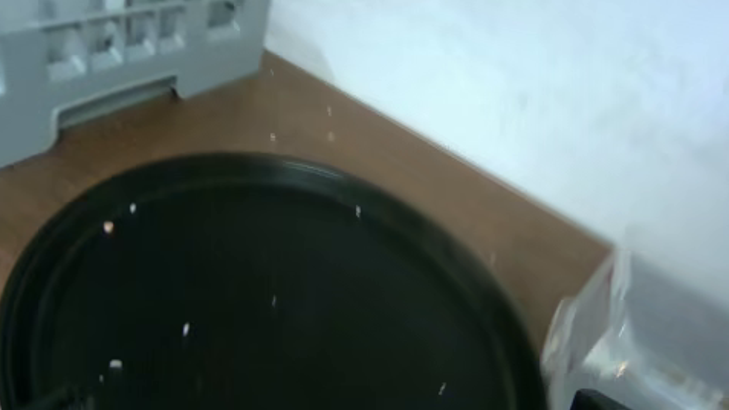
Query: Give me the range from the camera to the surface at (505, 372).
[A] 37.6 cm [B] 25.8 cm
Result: A
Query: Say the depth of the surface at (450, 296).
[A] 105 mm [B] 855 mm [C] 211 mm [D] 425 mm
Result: D
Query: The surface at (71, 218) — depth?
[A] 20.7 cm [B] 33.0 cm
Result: B
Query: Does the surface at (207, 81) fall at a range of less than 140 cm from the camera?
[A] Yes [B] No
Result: A
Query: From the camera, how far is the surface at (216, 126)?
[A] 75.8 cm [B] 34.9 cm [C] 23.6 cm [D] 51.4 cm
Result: D
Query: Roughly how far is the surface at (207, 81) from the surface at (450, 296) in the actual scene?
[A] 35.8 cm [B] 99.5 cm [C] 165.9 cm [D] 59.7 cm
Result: A
